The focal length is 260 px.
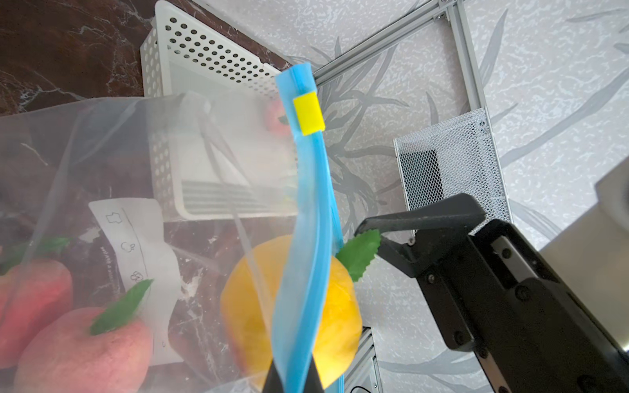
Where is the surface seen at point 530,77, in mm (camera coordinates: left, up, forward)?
(-453, 234, 606)

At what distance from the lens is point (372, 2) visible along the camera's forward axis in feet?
2.094

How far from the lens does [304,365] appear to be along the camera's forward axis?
7.2 cm

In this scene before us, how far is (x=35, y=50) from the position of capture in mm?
265

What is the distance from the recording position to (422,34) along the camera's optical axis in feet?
2.329

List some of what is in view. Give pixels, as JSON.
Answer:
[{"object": "slider", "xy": [308, 113]}]

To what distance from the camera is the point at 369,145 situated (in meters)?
0.783

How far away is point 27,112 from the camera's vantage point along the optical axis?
0.814 ft

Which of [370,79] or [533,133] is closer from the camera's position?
[533,133]

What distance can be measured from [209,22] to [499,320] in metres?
0.577

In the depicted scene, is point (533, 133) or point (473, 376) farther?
point (473, 376)

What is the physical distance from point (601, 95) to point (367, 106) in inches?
18.03

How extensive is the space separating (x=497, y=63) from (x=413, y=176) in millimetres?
299

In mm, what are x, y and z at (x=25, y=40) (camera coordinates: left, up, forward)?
(306, 154, 260)

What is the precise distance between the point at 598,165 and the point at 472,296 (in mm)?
596

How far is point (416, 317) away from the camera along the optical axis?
2.347ft

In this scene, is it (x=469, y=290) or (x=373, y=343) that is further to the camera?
(x=373, y=343)

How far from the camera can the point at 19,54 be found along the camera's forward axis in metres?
0.254
